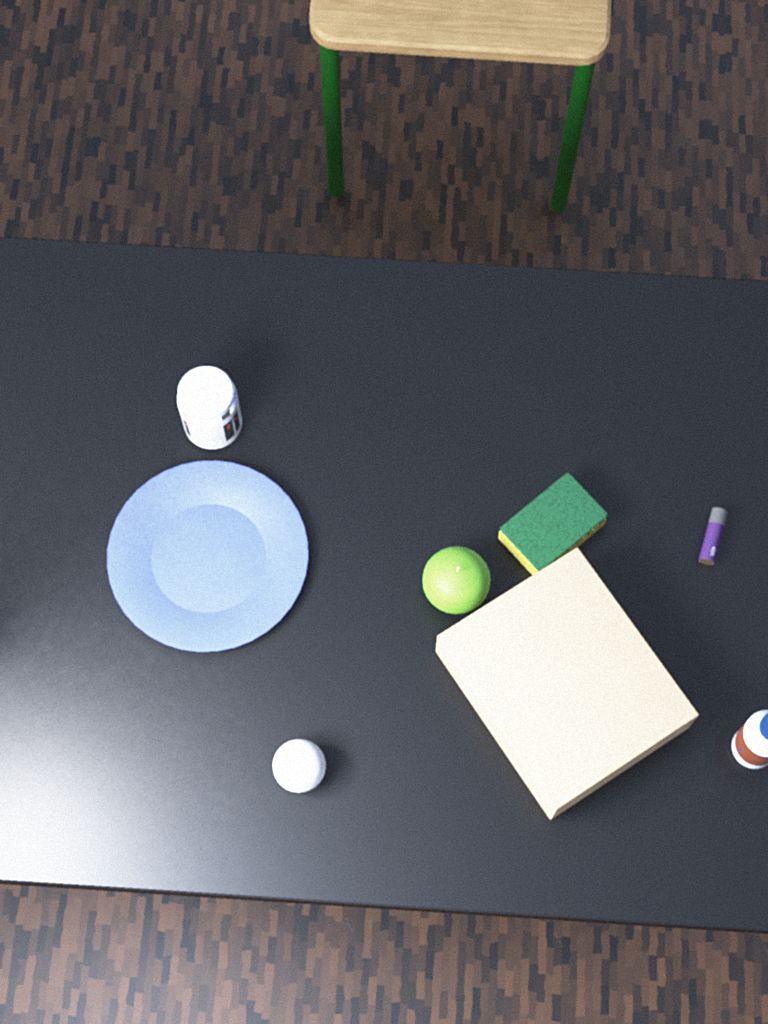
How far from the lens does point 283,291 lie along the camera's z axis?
2063 millimetres

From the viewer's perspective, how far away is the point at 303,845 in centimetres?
184.0

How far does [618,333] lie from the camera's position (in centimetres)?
204.5

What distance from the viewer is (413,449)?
1.995 metres

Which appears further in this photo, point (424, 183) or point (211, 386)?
point (424, 183)

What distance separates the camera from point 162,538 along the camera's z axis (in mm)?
1953

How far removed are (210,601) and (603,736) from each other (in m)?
0.466

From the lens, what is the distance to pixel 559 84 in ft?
9.792

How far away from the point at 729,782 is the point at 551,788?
0.213 m

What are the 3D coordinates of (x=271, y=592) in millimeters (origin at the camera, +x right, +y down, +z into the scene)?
(-127, 91, 1925)

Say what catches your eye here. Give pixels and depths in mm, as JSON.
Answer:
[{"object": "jar", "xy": [209, 407], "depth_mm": 1906}, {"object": "plate", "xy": [207, 556], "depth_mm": 1946}]

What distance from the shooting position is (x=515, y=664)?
183.9cm

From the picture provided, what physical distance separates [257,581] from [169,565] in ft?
0.337

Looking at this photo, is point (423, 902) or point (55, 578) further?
point (55, 578)

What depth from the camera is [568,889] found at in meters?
1.825

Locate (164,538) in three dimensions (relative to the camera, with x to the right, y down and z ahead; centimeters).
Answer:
(-25.2, 3.0, 195.3)

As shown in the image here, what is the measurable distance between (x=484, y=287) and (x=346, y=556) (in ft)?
1.249
